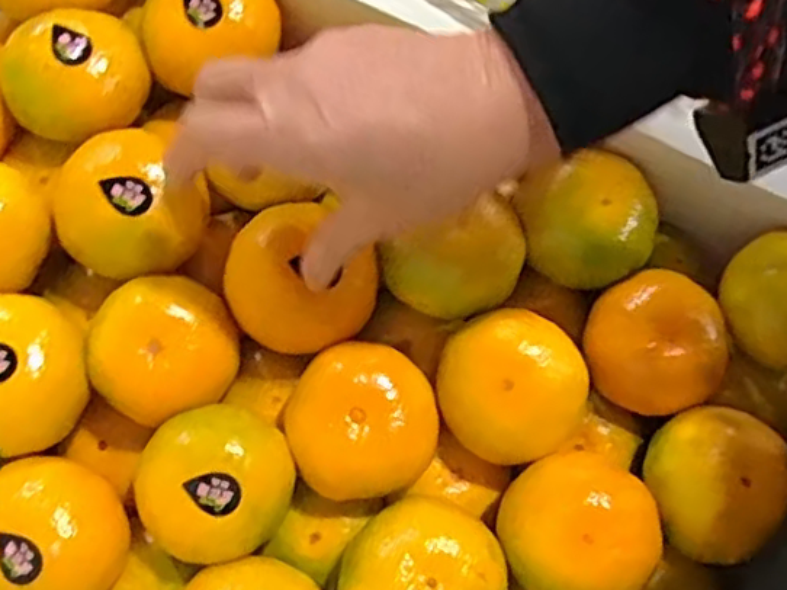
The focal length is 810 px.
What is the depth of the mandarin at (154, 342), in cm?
36.7
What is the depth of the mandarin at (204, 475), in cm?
35.2
